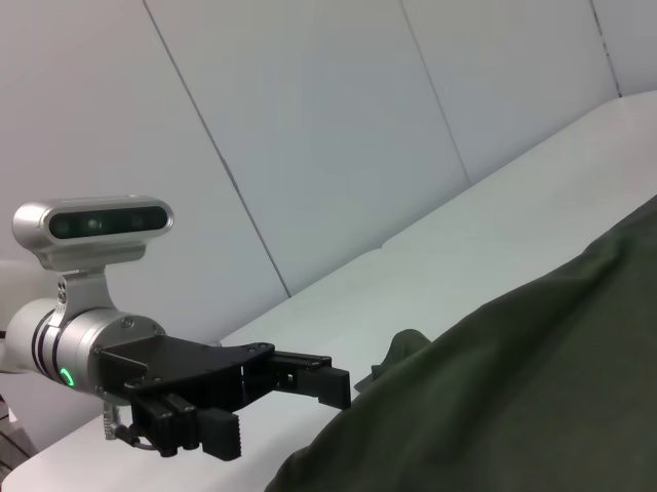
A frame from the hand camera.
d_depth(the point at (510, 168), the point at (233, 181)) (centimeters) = 15.0
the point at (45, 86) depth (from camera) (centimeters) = 80.6
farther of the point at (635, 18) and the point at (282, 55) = point at (635, 18)
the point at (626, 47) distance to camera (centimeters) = 115.9
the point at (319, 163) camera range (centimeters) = 98.2
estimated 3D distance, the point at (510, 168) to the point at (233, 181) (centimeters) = 47.9
